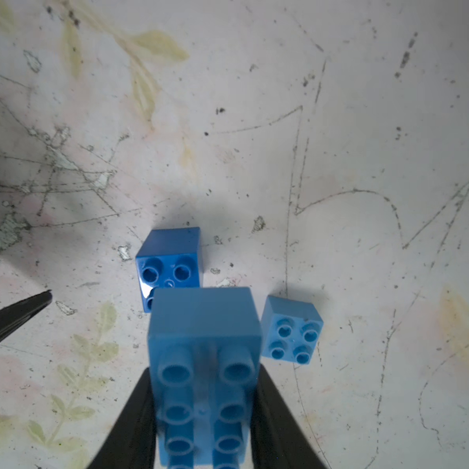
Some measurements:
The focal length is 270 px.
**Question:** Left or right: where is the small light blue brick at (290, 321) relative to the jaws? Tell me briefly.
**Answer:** Confirmed: right.

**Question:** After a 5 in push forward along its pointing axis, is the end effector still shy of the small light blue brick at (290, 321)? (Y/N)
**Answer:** N

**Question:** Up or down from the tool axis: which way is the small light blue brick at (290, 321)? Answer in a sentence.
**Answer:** You'd move down.

